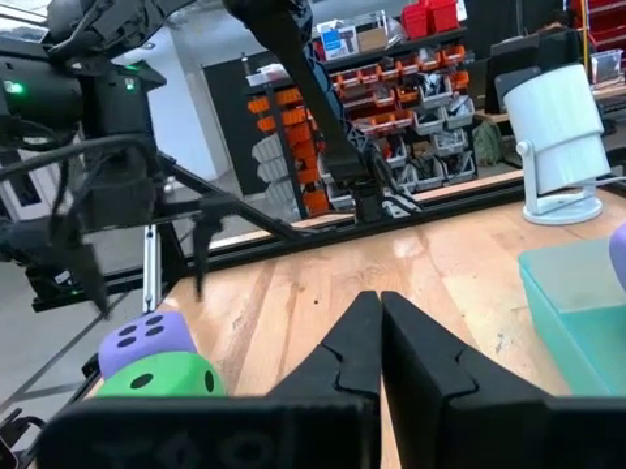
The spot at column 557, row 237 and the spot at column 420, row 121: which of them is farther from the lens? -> spot at column 420, row 121
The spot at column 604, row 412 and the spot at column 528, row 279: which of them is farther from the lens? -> spot at column 528, row 279
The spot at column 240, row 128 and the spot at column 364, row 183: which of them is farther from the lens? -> spot at column 240, row 128
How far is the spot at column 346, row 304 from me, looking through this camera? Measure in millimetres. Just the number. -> 510
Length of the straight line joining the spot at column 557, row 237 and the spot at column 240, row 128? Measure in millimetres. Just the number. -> 3395
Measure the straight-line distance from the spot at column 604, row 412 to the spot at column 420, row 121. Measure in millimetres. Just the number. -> 2295
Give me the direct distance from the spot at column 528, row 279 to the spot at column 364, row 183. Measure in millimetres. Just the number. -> 378
